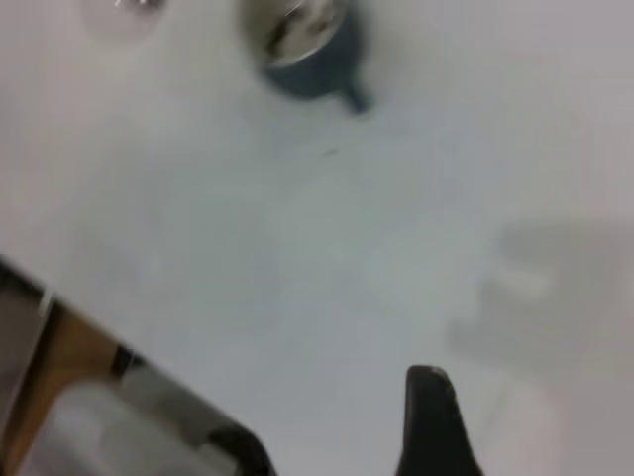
**Question:** Range to the point at (160, 338)? A rough figure will do. Spell it out.
**Answer:** fifty-five centimetres

**Question:** Estimate the real-world distance between the point at (241, 148) and the point at (447, 196). A rough figure will do. Spell it out.
**Answer:** eighteen centimetres

**Question:** So is the point at (241, 148) further from the camera than 80 centimetres, would you say?
**Answer:** nope

**Question:** Now determine: the point at (75, 279) or the point at (465, 399), which is farther from the camera?
**Answer:** the point at (75, 279)

